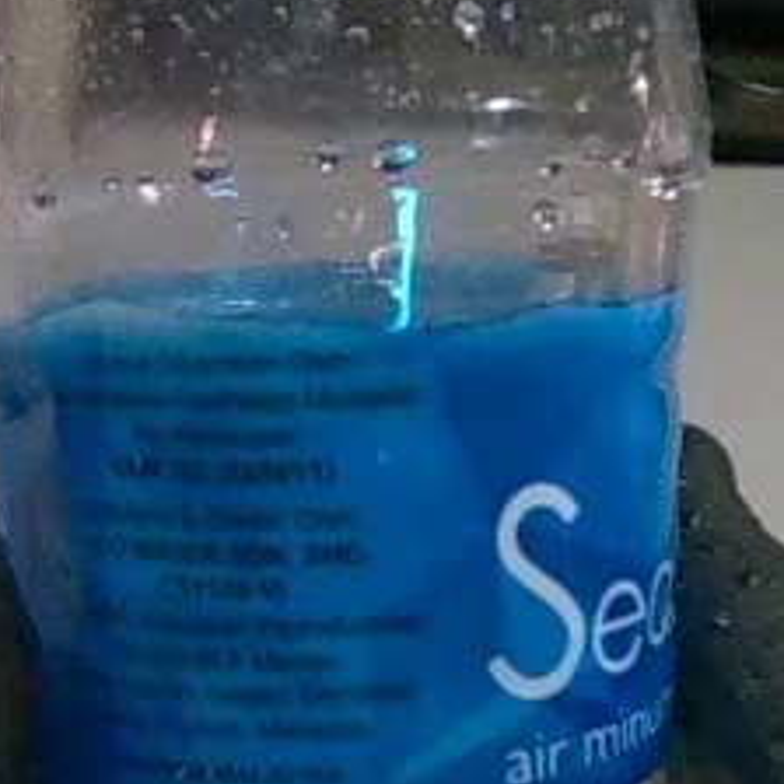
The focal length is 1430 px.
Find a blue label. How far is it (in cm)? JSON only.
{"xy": [341, 561], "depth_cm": 6.8}
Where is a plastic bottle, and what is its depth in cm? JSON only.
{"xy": [334, 36], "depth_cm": 7.6}
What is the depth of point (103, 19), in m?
0.079
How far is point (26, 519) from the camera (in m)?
0.074
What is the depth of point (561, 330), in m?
0.069
